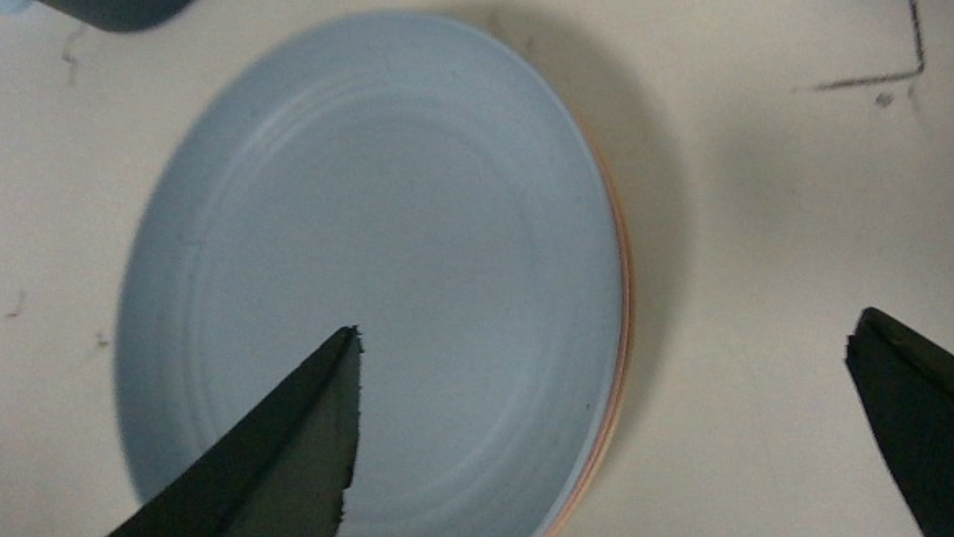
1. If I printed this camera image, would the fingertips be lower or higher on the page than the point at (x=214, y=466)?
Higher.
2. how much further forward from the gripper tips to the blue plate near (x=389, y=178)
0.174m.
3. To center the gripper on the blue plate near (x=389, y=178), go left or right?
Left.
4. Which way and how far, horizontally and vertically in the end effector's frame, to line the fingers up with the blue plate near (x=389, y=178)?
0.067m left / 0.071m down.
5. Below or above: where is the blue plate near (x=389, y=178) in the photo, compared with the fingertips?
Above.
